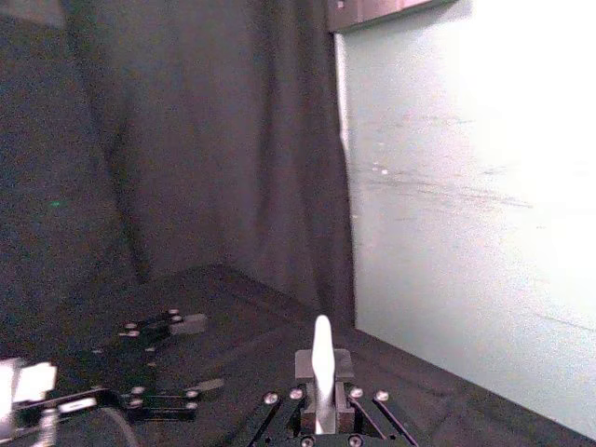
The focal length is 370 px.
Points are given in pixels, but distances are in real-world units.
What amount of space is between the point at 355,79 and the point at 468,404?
650 millimetres

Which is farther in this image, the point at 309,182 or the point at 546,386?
the point at 309,182

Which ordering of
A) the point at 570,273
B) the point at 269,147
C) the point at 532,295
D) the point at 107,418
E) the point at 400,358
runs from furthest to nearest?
1. the point at 269,147
2. the point at 532,295
3. the point at 570,273
4. the point at 400,358
5. the point at 107,418

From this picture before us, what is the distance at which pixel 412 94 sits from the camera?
0.70 m

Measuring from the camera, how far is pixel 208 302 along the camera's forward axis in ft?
2.18

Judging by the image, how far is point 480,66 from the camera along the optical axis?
0.60 m

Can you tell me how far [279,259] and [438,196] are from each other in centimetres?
38.6

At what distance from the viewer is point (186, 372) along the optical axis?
48.5 cm

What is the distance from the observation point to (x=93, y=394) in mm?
290

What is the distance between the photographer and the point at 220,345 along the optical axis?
53.2cm

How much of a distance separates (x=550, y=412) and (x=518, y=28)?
0.66 metres

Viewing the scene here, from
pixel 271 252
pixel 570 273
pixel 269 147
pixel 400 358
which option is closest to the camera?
pixel 400 358

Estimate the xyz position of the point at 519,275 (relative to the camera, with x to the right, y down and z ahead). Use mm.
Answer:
(390, 90, 640)

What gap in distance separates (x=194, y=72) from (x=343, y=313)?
650 mm

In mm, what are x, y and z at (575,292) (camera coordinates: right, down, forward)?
(448, 111, 584)

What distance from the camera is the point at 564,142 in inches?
21.48

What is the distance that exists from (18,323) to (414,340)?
0.80 meters

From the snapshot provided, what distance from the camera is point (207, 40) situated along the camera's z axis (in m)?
0.71

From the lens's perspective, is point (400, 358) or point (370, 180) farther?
point (370, 180)

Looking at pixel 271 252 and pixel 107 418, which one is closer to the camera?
pixel 107 418

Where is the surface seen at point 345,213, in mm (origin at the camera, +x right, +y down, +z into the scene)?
(113, -24, 854)

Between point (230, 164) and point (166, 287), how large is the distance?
289 mm

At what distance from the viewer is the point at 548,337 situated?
63.0 cm
